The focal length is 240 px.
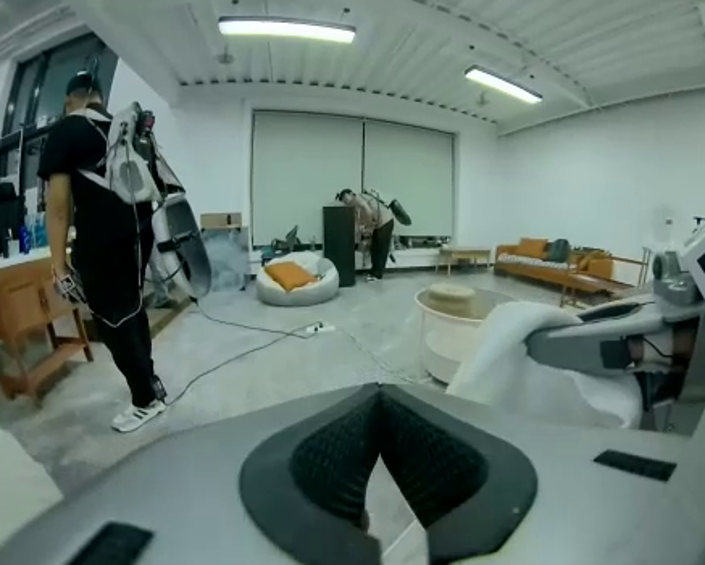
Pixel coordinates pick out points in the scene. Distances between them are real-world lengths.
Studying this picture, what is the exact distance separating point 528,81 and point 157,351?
4953mm

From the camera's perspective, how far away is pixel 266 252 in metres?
3.377

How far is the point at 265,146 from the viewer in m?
3.363

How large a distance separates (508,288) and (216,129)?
4.813 metres

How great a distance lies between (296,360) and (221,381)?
47.2 cm

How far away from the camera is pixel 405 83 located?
9.313 ft

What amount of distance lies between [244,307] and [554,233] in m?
4.558

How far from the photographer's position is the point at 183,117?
2.793 m

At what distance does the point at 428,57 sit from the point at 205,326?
12.336 feet

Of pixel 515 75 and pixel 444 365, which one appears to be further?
pixel 515 75

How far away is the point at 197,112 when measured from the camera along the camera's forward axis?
282.7 centimetres

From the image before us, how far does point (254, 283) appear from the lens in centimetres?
338.8

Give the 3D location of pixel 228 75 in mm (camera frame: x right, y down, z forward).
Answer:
(-1785, -2807, 2541)

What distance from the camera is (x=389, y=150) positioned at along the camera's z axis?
3.768 m

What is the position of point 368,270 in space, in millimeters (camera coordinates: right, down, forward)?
(264, -201, 4015)

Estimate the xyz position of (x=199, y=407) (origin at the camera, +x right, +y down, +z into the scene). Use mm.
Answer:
(-783, 638, 1082)

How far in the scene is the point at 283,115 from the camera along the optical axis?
3280 millimetres

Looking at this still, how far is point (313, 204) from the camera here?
3765 mm

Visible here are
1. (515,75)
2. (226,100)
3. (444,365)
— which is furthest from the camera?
(226,100)

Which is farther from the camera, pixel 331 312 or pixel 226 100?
pixel 226 100

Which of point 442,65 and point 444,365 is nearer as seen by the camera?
point 444,365

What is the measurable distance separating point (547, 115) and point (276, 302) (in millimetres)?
4836

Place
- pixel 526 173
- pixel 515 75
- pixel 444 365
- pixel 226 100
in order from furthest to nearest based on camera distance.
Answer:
pixel 526 173 > pixel 226 100 > pixel 515 75 > pixel 444 365
